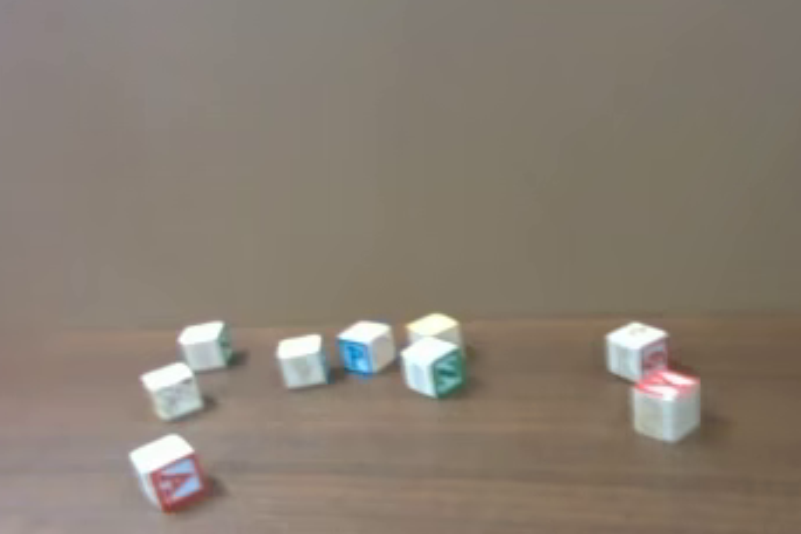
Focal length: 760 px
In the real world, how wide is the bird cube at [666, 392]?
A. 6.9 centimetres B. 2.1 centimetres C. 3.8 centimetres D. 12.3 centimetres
C
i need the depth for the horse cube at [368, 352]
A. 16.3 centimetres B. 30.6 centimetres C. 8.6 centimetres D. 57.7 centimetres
D
